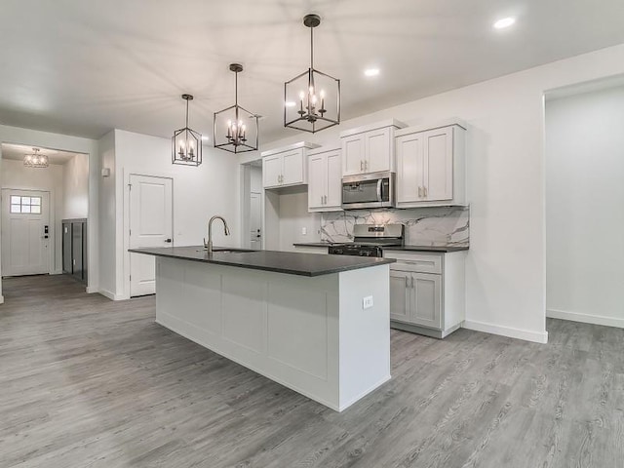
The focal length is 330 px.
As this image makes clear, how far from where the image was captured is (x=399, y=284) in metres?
3.82

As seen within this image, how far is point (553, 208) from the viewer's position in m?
4.37

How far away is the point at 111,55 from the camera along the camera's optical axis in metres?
3.16

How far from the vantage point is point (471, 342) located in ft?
11.3

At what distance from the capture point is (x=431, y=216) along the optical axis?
418cm

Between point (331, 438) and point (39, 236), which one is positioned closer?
point (331, 438)

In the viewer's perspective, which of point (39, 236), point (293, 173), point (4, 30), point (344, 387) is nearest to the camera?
point (344, 387)

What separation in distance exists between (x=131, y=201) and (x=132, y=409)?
4.29m

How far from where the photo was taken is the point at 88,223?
243 inches

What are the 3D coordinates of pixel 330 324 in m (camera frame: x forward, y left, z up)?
(2.19, -0.12, -0.59)

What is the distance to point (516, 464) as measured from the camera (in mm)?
1677

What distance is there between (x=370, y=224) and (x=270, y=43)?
8.69 ft

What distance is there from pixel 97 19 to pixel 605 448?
14.4 feet

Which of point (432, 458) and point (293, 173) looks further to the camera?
point (293, 173)

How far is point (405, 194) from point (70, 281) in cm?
752

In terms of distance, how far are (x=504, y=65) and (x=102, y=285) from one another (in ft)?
22.8

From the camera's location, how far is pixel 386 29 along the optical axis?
2.76 m

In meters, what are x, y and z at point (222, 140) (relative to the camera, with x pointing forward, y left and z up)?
(6.14, 1.64, 1.71)

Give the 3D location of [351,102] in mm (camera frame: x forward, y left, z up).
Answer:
(4426, -524, 1741)

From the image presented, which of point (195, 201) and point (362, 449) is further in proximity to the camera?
point (195, 201)

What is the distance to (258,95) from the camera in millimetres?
4195

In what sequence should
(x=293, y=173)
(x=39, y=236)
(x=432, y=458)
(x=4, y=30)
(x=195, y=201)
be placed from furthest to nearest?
(x=39, y=236) > (x=195, y=201) > (x=293, y=173) > (x=4, y=30) > (x=432, y=458)

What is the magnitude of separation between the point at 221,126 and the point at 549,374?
5178 millimetres
